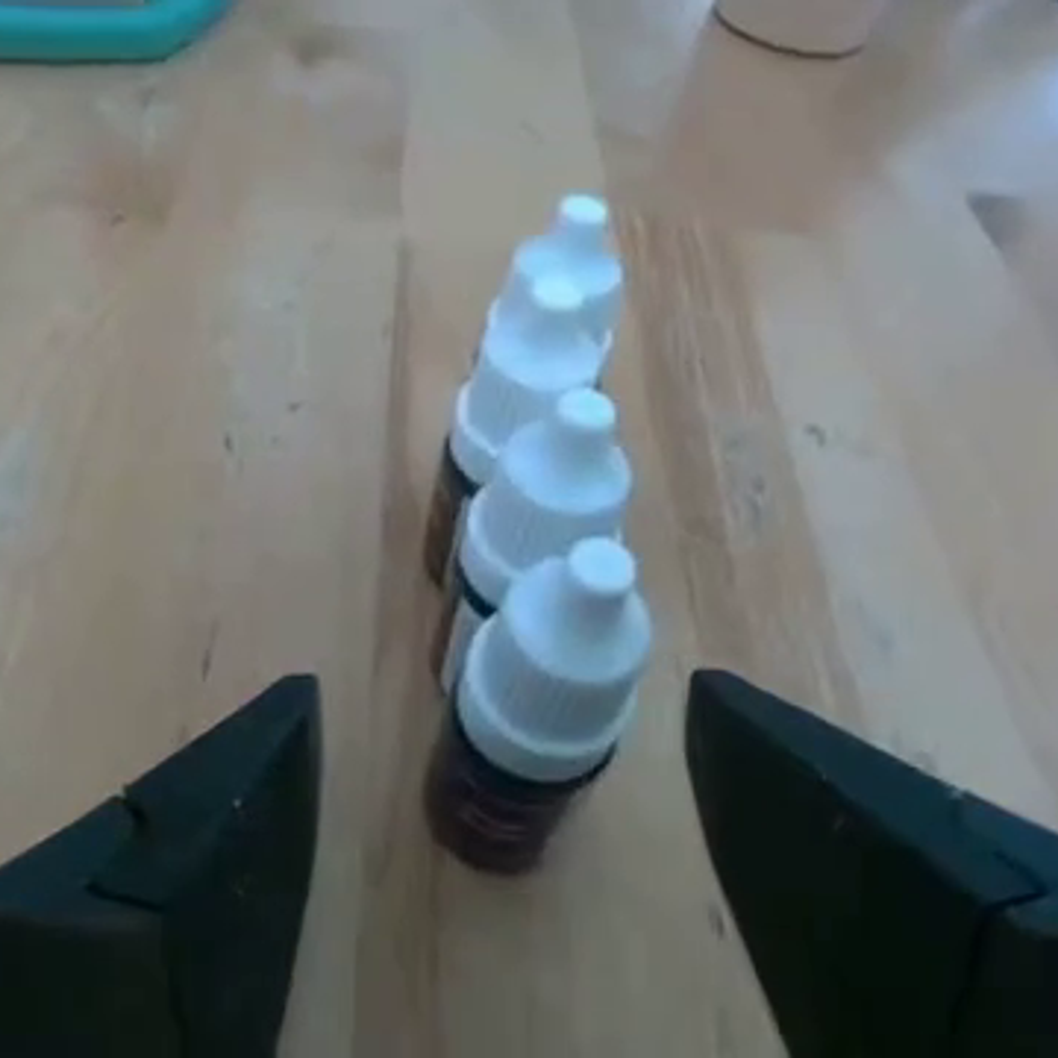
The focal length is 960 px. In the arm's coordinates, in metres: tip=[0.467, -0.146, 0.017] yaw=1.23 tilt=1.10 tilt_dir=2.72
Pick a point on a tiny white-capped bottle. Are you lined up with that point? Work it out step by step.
Tiny white-capped bottle: at (542, 357)
Spot straight below the gripper: (498, 704)
Gap right in the picture ~ 0.002 m
Gap up in the picture ~ 0.034 m
Picture right, in the arm's axes = (cos(yaw), sin(yaw)) = (cos(1.23), sin(1.23)) = (0.334, 0.942)
Picture up, in the arm's axes = (-sin(yaw), cos(yaw)) = (-0.942, 0.334)
Move = gap right * picture right + gap up * picture up = 0.002 * (0.334, 0.942) + 0.034 * (-0.942, 0.334) = (-0.031, 0.013) m
Goal = tip + move = (0.467, -0.146) + (-0.031, 0.013) = (0.436, -0.133) m
Length of the move = sqrt((-0.031)**2 + 0.013**2) = 0.034 m
Lined up (within 0.02 m)? 0.034 >= 0.02, so no
